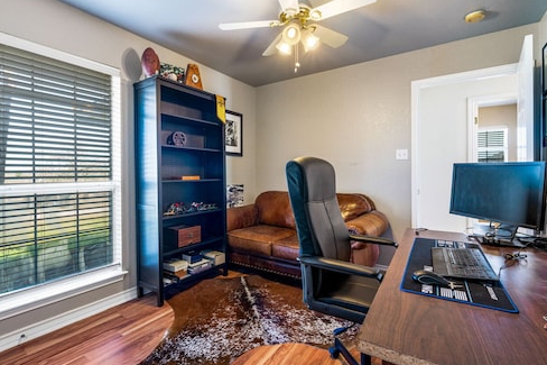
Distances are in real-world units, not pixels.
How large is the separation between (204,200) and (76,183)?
1.37m

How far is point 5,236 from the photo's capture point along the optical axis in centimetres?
176

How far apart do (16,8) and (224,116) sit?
184 centimetres

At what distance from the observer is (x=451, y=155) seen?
13.2 ft

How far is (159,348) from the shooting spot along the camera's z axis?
1.82 metres

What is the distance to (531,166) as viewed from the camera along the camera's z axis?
5.12 feet

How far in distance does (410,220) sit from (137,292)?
9.35ft

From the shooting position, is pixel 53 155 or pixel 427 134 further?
pixel 427 134

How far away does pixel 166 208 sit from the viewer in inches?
109

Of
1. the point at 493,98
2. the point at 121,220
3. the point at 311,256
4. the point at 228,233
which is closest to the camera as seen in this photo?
the point at 311,256

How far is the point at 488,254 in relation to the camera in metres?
1.52

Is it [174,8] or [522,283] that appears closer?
[522,283]

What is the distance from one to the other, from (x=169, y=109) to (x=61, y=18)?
1.11 m

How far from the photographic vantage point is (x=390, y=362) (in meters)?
0.69

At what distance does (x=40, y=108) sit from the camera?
1.88m

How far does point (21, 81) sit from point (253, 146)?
277cm

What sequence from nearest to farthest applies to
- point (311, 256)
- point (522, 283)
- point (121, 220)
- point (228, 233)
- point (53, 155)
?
point (522, 283)
point (311, 256)
point (53, 155)
point (121, 220)
point (228, 233)

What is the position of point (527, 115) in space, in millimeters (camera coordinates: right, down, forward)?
(1713, -465, 2068)

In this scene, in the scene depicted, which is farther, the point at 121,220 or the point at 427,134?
the point at 427,134

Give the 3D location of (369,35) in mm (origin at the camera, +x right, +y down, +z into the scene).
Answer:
(875, -1369, 2661)

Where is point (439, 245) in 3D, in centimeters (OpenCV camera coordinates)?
(88, 33, 161)

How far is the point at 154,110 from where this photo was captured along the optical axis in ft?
7.64

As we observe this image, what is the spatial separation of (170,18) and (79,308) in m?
2.41
